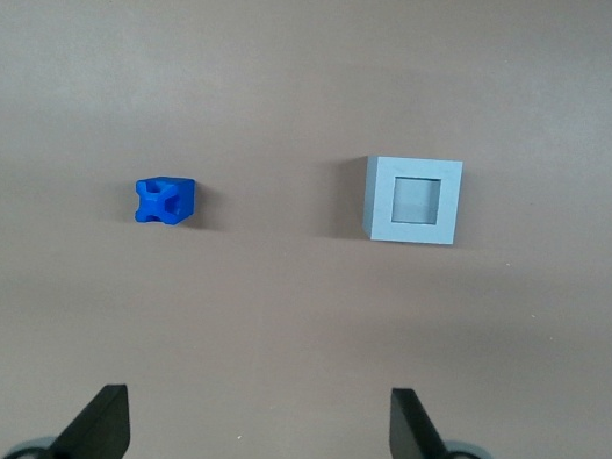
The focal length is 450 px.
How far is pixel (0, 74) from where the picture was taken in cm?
52.9
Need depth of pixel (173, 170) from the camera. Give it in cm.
55.3
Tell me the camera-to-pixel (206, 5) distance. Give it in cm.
52.1
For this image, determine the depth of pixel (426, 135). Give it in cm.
55.1
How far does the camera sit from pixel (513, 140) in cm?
55.4
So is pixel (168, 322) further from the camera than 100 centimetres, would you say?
No
